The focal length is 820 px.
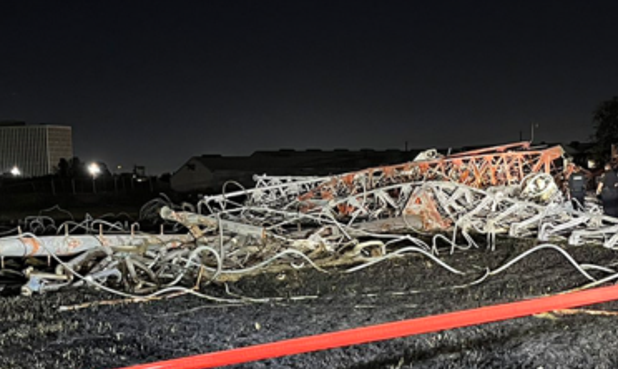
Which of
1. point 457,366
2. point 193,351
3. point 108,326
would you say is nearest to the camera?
point 457,366

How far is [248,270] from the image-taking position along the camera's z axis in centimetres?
979

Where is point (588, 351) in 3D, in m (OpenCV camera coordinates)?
(2.05, 1.22, 5.73)

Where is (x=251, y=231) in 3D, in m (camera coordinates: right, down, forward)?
(-0.72, 0.62, 10.66)

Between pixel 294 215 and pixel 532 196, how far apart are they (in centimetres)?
415

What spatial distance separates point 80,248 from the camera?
34.1 feet

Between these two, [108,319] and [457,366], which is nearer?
[457,366]

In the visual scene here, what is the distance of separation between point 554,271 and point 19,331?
19.2ft

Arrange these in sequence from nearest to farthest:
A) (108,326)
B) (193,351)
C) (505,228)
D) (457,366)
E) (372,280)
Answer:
(457,366)
(193,351)
(108,326)
(372,280)
(505,228)

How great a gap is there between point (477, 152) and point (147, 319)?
8503 mm

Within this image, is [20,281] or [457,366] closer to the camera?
[457,366]

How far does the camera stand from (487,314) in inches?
131

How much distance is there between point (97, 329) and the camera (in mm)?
7597

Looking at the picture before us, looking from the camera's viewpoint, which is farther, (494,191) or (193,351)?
(494,191)

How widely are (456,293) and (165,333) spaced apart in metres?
3.10

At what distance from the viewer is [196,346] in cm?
676

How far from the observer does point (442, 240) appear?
12367mm

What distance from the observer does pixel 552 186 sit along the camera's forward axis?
13379 millimetres

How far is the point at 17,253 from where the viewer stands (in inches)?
394

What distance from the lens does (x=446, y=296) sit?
27.7 feet

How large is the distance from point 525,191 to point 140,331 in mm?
7684

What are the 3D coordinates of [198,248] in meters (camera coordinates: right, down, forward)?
(-1.28, 0.77, 9.82)

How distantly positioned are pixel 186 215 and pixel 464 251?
3956 millimetres
